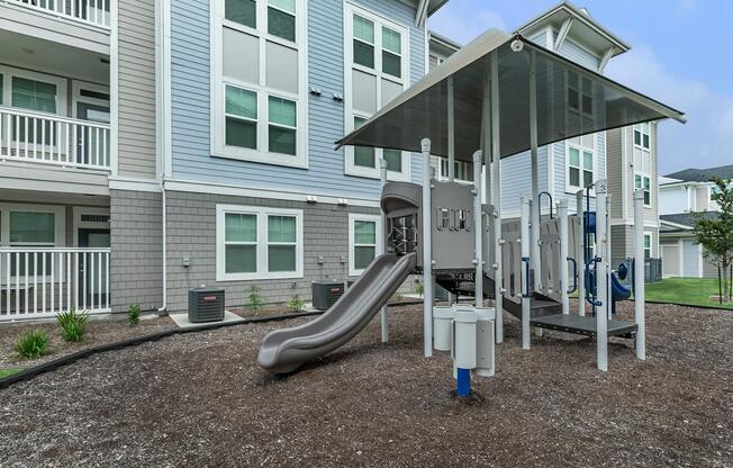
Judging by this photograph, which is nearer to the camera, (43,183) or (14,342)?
(14,342)

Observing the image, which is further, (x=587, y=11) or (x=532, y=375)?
(x=587, y=11)

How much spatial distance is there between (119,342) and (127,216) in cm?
357

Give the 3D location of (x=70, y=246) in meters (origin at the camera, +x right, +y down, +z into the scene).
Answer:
(-7.52, 0.33, 10.16)

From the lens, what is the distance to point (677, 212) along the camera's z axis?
28.1 metres

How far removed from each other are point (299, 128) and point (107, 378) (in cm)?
719

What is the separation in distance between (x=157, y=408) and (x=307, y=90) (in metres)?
8.49

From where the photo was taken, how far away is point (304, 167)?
1021 cm

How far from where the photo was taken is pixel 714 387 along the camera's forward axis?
152 inches

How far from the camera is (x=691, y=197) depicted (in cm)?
2809

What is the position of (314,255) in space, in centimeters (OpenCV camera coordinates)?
(-134, 56, 1028)

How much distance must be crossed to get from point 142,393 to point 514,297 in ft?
15.1

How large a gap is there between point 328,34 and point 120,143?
19.3 feet

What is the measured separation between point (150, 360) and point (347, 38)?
31.1 ft

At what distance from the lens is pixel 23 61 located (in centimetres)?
934

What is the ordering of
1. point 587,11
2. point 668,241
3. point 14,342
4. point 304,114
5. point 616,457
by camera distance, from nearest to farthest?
point 616,457 → point 14,342 → point 304,114 → point 587,11 → point 668,241

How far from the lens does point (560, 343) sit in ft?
18.0

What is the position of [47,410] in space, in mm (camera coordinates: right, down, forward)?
(-2893, 1597, 3637)

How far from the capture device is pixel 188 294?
8.24 metres

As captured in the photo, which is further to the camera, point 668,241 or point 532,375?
point 668,241

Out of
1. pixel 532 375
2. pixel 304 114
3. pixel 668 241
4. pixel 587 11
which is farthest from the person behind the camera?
pixel 668 241

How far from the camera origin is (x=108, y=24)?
9828 millimetres

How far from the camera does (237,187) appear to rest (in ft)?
30.4
